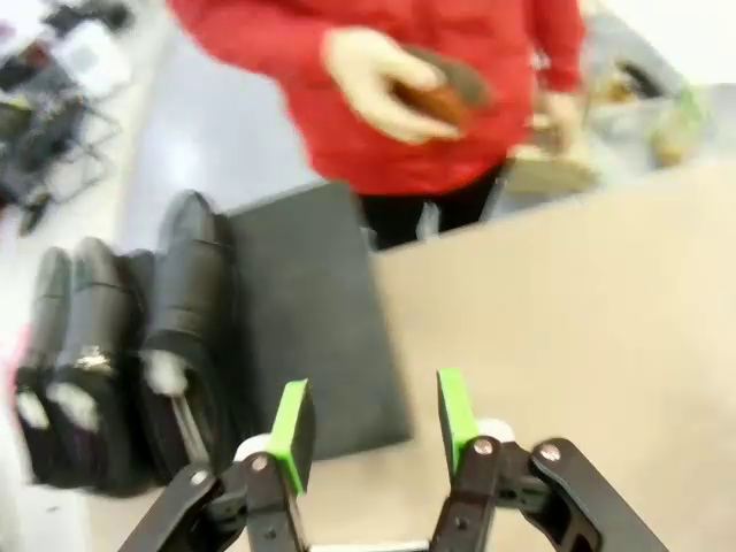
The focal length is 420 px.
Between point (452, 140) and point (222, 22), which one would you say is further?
point (452, 140)

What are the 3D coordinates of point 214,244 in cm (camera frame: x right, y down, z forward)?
(-13.7, -3.4, 35.3)

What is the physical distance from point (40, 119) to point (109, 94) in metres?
0.864

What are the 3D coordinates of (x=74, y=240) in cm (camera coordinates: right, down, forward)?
(-172.2, -24.1, 201.2)

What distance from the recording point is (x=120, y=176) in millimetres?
2127

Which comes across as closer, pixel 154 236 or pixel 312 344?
pixel 312 344

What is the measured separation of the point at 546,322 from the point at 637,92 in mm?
1669

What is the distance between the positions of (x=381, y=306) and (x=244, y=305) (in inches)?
5.04

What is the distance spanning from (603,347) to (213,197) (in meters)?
1.818

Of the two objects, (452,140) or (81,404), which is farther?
(452,140)

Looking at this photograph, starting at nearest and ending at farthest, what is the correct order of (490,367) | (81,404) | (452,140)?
(81,404)
(490,367)
(452,140)

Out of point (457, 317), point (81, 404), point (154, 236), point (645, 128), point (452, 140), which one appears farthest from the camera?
point (154, 236)

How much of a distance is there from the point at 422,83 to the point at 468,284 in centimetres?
21.5

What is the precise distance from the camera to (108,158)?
88.42 inches

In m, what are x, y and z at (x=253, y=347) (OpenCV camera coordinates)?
(-0.105, 0.060, 0.368)

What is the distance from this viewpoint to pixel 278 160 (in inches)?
72.68

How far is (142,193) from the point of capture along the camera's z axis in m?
2.002

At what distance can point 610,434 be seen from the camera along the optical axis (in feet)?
1.137

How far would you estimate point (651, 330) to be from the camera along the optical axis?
0.376 meters

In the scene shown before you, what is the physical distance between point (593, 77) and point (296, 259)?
1732mm

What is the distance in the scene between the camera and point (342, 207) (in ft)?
1.243

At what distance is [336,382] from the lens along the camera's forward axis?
1.151 feet

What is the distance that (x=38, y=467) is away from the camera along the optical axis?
28.7 centimetres
